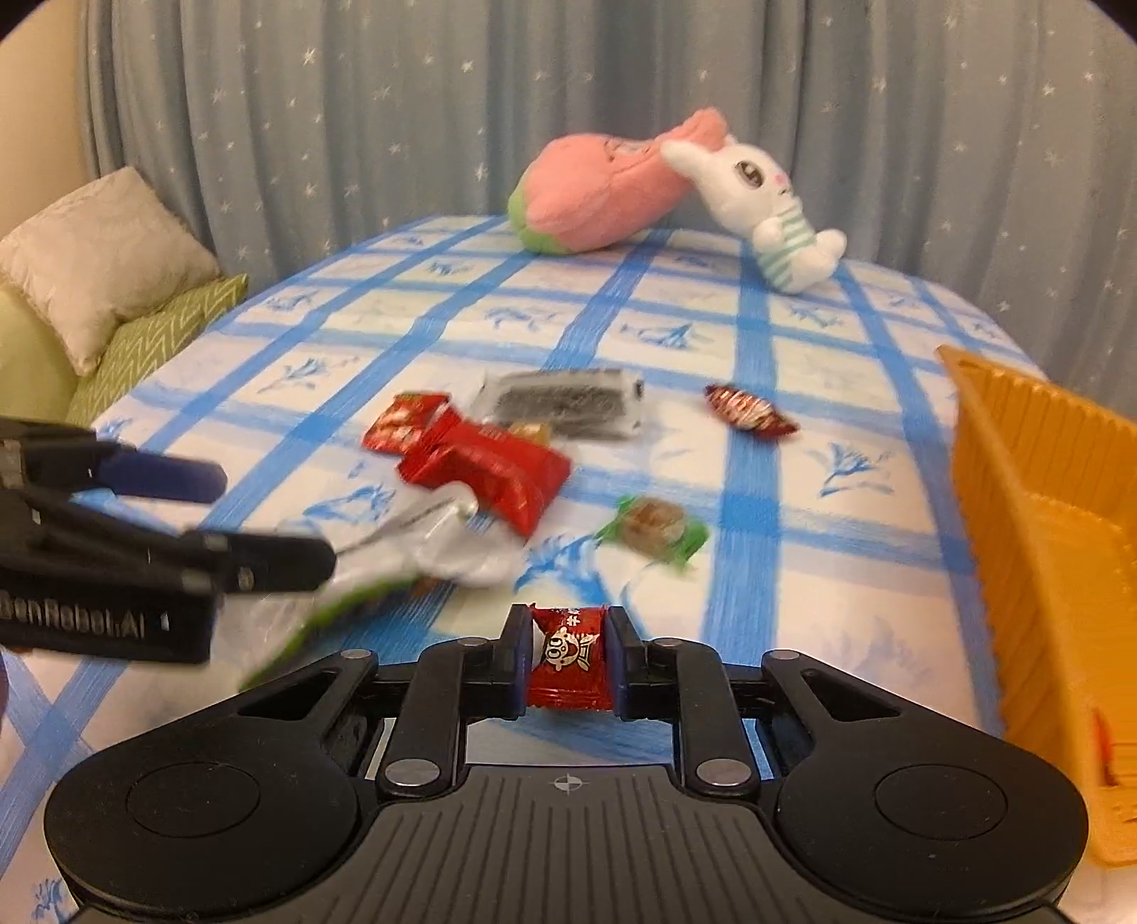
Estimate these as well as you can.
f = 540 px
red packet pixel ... (x=491, y=466)
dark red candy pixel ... (x=750, y=413)
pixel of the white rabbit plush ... (x=768, y=200)
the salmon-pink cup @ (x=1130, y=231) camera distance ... salmon-pink cup not visible
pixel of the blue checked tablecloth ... (x=754, y=512)
